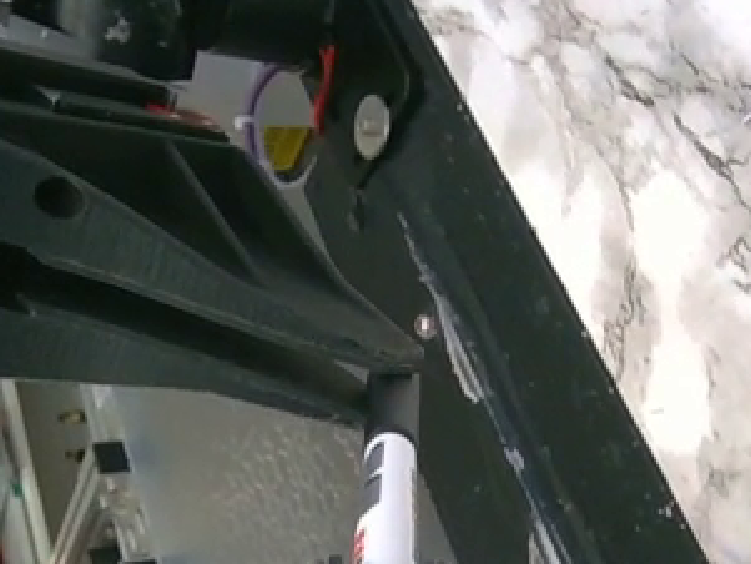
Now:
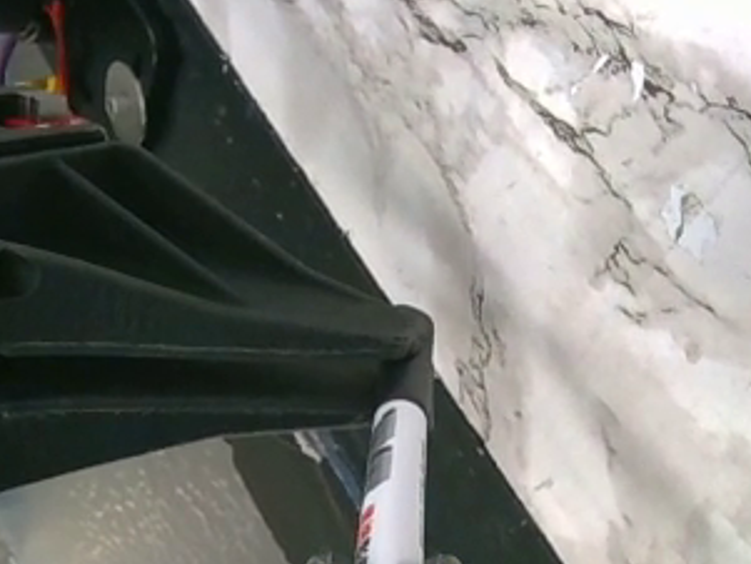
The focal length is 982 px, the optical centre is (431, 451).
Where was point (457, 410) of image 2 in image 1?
[598, 359]
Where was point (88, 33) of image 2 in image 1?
[350, 73]
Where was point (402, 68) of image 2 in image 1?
[604, 114]
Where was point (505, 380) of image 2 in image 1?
[640, 335]
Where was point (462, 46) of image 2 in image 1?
[651, 102]
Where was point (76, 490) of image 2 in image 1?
[228, 445]
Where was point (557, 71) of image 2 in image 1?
[716, 122]
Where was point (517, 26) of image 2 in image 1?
[693, 91]
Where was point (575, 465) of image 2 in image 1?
[683, 395]
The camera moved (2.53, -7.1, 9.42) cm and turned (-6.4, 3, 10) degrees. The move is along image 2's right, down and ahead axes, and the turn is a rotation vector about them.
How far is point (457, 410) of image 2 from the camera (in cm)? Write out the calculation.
Same point in image 1: (598, 359)
Lens distortion: small
With the camera's turn undone = (598, 359) rotated by (6.4, -3, -10) degrees = (520, 225)
Parallax in y = 225 - 410 = -185 px
Pixels from centre = 225 - 451 = -226 px
Depth = (focal length · move down - pixels from centre · move ahead) / parallax = (982 · (-7.1) - (-226) · 9.42) / (-185) = (-6972.2 - (-2128.92)) / (-185) = -4843.28 / (-185) = 26.2 cm
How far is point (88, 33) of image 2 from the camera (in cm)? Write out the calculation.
Same point in image 1: (350, 73)
Lens distortion: small
With the camera's turn undone = (350, 73) rotated by (6.4, -3, -10) degrees = (214, -36)
Parallax in x = 214 - 88 = 126 px
Pixels from centre = 214 - 431 = -217 px
Depth = (focal length · move right - pixels from centre · move ahead) / parallax = (982 · 2.53 - (-217) · 9.42) / 126 = (2484.46 - (-2044.14)) / 126 = 4528.6 / 126 = 35.9 cm
